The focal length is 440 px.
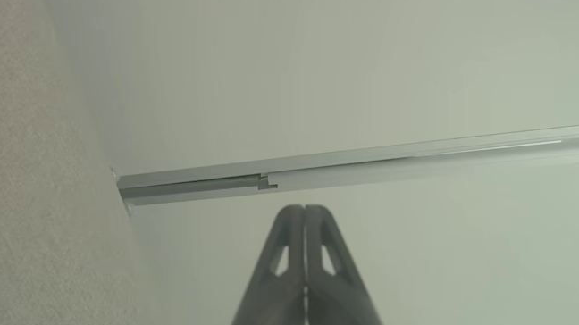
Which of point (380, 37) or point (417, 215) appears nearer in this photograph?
point (380, 37)

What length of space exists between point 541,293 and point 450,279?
0.242 metres

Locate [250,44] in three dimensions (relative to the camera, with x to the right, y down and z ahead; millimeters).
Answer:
(-54, -166, 632)

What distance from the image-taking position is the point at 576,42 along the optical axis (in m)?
0.667

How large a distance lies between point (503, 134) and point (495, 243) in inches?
10.20

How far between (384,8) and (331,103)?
0.157 meters

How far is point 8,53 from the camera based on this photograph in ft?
0.904

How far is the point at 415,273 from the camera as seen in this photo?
90.3 cm

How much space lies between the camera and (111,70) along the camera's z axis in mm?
630

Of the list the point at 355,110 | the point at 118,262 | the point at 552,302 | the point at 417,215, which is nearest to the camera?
the point at 118,262

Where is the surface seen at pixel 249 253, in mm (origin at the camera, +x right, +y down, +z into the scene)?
(-75, 175, 833)

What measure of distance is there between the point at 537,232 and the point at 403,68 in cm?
48.6

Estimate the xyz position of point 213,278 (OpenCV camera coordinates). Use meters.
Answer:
(-0.147, 0.228, 0.854)

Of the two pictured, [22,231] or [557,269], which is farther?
[557,269]

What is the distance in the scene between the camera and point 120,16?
1.946ft

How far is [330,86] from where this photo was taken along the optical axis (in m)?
0.677

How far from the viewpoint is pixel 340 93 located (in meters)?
0.685

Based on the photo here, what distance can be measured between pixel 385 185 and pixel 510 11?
34.1cm

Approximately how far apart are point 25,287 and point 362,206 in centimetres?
63.3

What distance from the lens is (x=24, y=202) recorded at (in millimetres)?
262

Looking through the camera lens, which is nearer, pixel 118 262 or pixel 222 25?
pixel 118 262

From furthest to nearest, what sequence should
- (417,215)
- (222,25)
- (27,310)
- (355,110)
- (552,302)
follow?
(552,302)
(417,215)
(355,110)
(222,25)
(27,310)

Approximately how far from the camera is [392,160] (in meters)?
0.767
